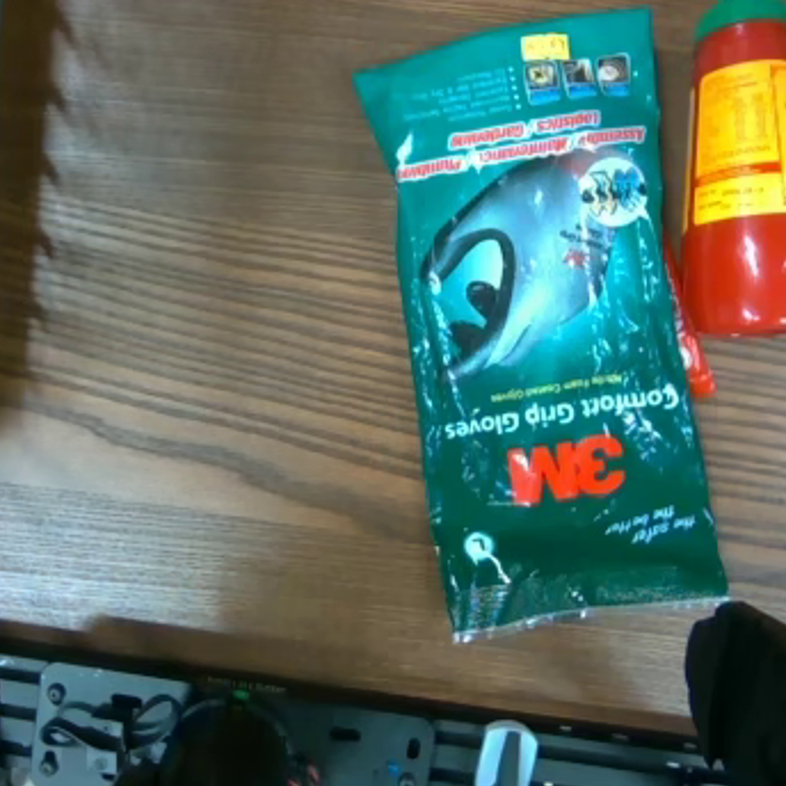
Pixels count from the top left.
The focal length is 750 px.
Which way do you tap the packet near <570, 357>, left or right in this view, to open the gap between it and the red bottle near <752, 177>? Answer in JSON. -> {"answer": "left"}
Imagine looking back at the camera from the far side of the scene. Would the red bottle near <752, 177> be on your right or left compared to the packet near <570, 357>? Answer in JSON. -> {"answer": "left"}
